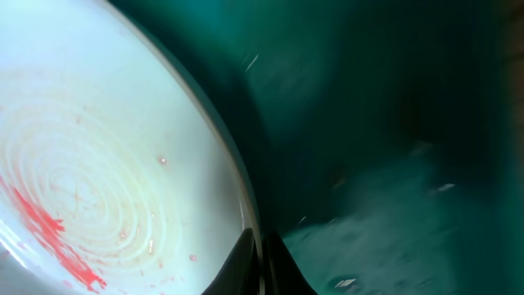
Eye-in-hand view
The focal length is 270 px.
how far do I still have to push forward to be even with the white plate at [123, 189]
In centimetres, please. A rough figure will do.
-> 2 cm
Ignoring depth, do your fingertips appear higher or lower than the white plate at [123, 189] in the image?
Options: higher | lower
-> lower
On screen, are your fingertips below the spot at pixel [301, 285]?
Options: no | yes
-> no
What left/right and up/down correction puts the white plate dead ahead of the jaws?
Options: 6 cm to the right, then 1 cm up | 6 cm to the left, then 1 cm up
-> 6 cm to the left, then 1 cm up
